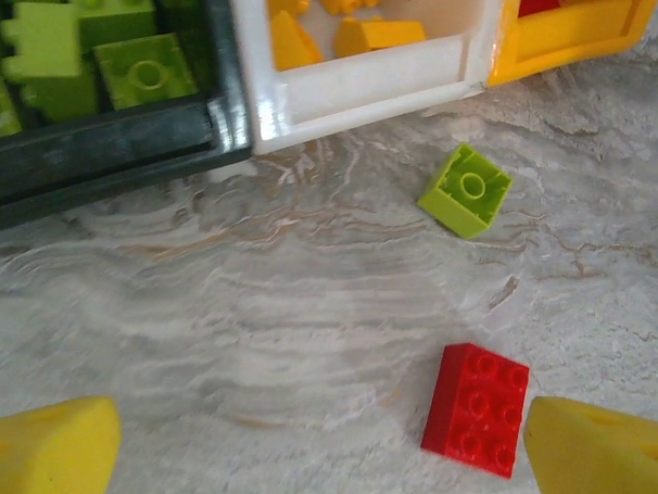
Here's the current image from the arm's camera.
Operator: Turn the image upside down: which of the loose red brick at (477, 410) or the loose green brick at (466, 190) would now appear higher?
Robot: The loose red brick
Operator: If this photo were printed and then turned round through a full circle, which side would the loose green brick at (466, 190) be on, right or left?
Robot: Right
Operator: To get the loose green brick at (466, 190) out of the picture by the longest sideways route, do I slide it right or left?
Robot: Left
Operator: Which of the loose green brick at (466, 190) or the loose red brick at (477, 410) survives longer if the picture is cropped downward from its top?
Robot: The loose red brick
